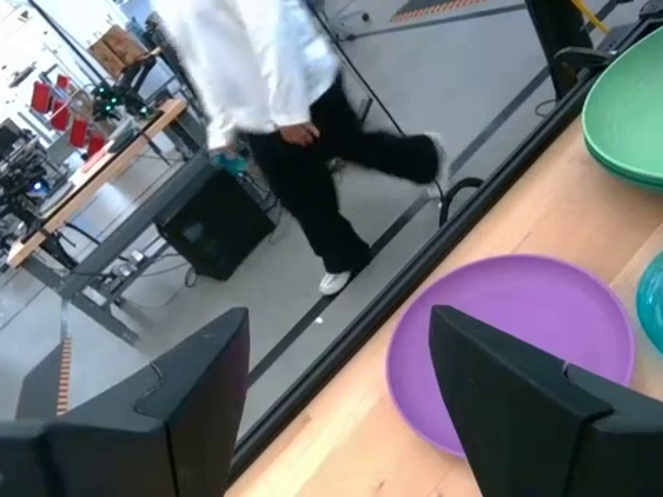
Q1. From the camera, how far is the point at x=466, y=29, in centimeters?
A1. 348.7

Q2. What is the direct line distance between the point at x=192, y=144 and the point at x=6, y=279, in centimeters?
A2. 369.0

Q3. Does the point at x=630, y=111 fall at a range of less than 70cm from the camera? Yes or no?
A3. Yes

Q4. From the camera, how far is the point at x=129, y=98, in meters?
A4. 2.824

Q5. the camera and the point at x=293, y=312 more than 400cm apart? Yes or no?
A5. No

